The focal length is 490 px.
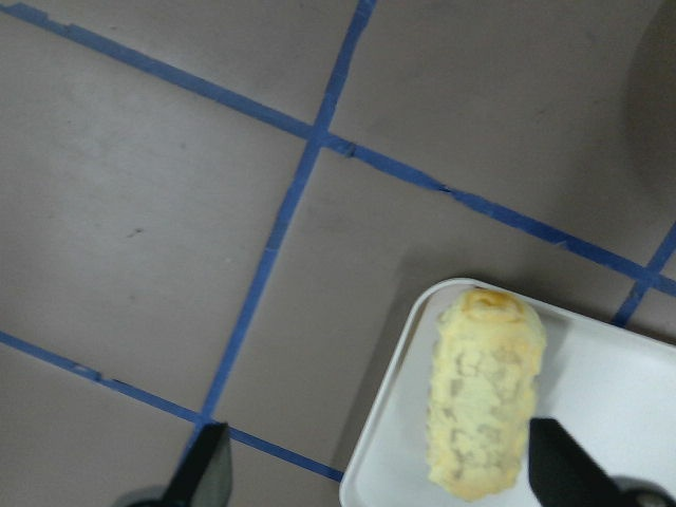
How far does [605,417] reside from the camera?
349 mm

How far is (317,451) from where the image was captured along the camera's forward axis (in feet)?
1.252

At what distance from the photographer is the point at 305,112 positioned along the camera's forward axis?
0.313m

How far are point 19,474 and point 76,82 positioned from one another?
13.12 inches

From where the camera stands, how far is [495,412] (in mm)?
298

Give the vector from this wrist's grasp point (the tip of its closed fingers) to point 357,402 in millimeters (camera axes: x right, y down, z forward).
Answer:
(1, 54, 207)

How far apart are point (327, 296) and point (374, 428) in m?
0.110

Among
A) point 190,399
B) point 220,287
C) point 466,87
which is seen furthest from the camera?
point 190,399

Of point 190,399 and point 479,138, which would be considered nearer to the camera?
point 479,138

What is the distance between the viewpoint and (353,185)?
323 millimetres

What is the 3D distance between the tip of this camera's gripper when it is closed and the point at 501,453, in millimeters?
180

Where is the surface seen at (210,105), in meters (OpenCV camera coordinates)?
(-0.084, -0.096, 0.318)

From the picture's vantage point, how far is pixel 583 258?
32.2 centimetres

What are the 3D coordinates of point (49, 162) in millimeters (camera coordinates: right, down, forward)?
(-201, -63, 339)

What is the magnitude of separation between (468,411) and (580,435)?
115mm

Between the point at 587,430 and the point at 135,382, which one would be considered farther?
the point at 135,382

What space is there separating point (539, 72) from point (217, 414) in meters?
0.329

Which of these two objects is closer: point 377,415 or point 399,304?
point 399,304

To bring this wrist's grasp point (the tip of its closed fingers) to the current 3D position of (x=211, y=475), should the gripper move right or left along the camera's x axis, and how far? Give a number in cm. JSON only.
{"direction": "left", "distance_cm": 4.4}

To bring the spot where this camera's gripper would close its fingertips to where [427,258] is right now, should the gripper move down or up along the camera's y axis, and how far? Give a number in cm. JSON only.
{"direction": "up", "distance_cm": 5.4}

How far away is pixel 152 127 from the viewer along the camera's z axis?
0.325 metres

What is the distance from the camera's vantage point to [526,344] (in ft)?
0.959

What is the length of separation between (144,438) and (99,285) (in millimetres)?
131

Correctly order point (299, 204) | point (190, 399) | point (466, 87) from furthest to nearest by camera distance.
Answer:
1. point (190, 399)
2. point (299, 204)
3. point (466, 87)

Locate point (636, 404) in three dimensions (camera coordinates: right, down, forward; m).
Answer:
(0.208, 0.106, 0.343)

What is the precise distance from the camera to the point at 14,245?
1.179 ft

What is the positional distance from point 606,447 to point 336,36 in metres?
0.340
